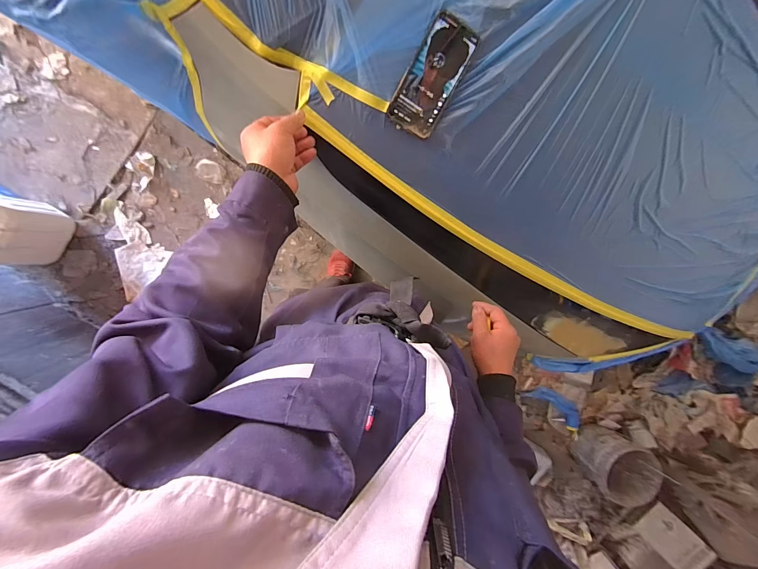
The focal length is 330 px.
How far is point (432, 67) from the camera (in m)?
0.492
